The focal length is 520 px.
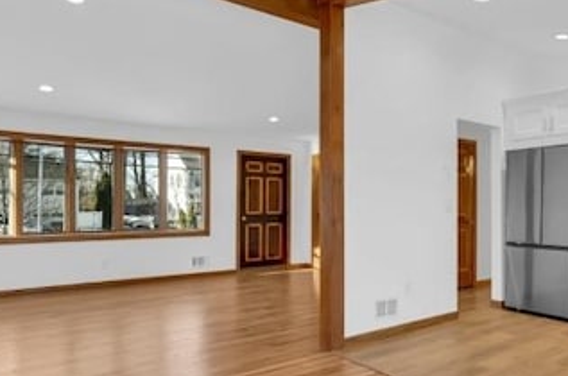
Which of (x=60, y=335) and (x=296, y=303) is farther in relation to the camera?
(x=296, y=303)

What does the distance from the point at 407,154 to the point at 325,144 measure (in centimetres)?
96

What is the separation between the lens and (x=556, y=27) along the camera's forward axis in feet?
15.9

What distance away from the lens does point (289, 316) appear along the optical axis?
5.71 meters

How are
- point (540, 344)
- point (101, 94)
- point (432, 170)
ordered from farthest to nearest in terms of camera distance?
point (101, 94) → point (432, 170) → point (540, 344)

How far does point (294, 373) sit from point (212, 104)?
15.8 ft

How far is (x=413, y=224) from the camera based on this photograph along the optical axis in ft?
15.8

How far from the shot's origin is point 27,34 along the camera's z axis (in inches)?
212

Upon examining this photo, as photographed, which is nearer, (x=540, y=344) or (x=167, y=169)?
(x=540, y=344)

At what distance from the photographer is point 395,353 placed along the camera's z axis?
405 cm

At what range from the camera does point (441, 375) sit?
3495 mm

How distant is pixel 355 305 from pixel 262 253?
5.75 meters

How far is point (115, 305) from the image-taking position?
6687 mm

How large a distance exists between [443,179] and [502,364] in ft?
6.47

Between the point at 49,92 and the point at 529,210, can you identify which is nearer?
the point at 529,210

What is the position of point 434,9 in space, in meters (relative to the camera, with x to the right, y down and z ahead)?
(1.41, -1.65, 4.76)

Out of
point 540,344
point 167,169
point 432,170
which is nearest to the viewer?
point 540,344

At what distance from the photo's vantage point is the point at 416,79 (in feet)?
16.0

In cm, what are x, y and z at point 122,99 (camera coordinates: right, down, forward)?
(-204, -114, 729)

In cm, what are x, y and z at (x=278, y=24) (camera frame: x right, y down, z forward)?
(-2, -162, 533)

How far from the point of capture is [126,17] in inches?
201

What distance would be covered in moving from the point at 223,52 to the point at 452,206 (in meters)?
3.03

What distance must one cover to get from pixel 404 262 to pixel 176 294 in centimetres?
379
